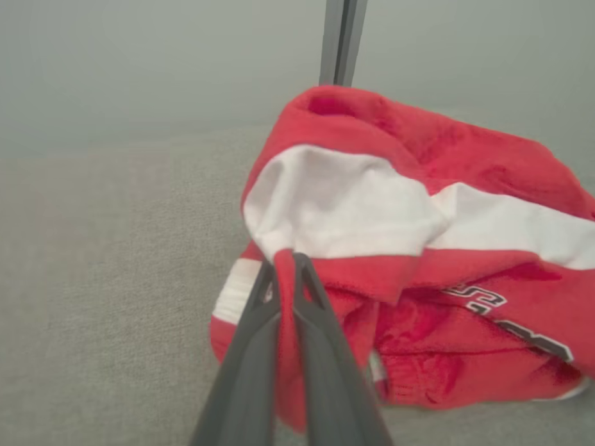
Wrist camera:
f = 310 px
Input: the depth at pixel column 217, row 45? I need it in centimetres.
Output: 49.7 centimetres
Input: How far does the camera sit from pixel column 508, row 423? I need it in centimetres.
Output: 14.1 centimetres
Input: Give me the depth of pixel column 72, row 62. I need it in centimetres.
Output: 45.7 centimetres
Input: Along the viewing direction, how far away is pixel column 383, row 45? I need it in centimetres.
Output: 57.4 centimetres
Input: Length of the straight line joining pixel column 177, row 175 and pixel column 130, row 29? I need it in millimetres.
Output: 338 millimetres
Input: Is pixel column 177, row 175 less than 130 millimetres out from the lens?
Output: No
